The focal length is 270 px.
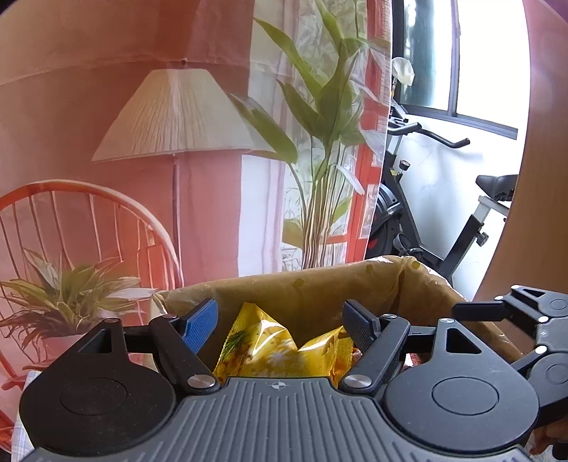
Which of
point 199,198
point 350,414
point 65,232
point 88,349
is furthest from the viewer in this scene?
point 199,198

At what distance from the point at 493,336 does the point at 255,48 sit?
48.3 cm

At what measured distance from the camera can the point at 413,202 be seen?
1.506 meters

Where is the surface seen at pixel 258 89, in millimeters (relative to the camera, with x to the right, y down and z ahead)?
(-35, -232, 371)

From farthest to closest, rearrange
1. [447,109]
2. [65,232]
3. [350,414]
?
1. [447,109]
2. [65,232]
3. [350,414]

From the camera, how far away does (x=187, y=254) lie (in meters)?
0.421

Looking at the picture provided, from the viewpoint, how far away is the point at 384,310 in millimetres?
306

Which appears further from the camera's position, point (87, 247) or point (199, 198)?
point (199, 198)

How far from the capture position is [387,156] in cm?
129.8

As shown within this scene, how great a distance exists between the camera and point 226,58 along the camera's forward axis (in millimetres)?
318

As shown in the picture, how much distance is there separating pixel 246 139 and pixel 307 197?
17.9 centimetres

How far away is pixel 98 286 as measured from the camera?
0.336m

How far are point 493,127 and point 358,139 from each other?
1043mm

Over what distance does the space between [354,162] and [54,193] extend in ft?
1.878

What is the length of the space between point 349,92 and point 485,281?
550 mm

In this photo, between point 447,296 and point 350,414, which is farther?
point 447,296

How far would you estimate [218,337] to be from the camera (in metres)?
0.235

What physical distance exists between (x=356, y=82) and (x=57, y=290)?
2.184ft

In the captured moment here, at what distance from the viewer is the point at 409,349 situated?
87mm

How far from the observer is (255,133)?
15.91 inches

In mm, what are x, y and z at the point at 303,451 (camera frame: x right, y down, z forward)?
(4, 40, 38)

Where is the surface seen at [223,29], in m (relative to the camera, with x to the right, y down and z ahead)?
(-0.083, -0.302, 0.293)

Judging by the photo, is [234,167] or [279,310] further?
[234,167]
